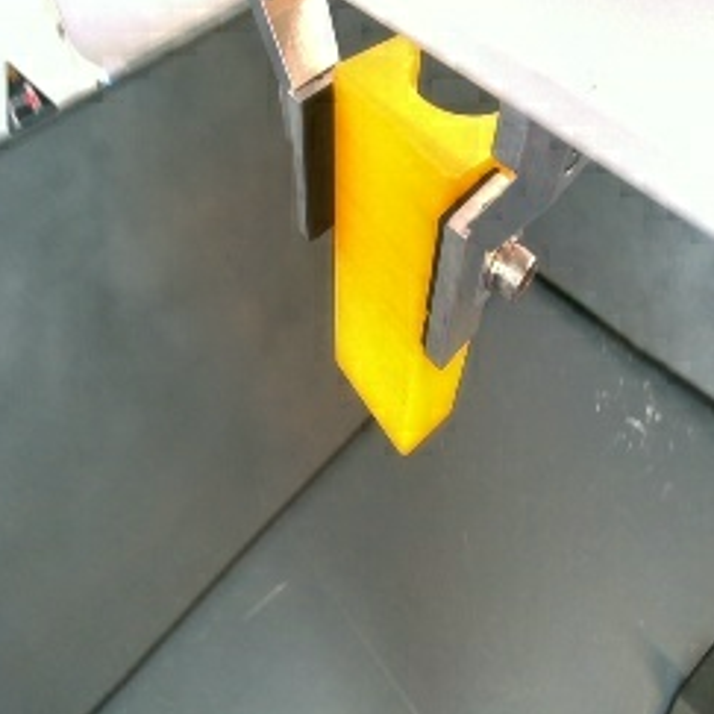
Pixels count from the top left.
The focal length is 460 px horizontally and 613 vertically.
- the point at (207,697) camera depth: 25.1 centimeters.
- distance camera to the point at (662,227): 33.1 centimeters.
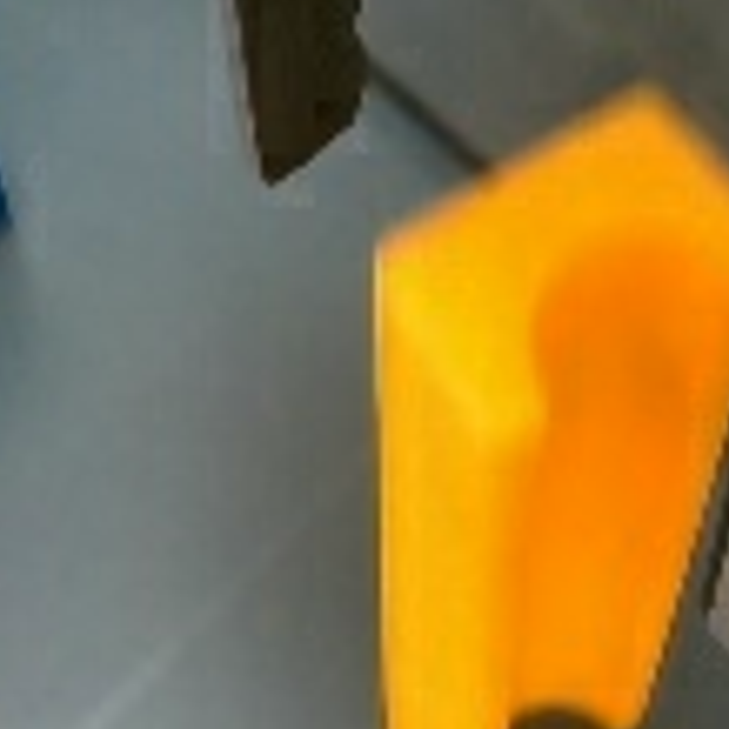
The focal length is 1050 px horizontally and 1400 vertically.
- the point at (718,203) camera depth: 13.9 centimeters.
- distance camera to the point at (197,464): 24.7 centimeters.
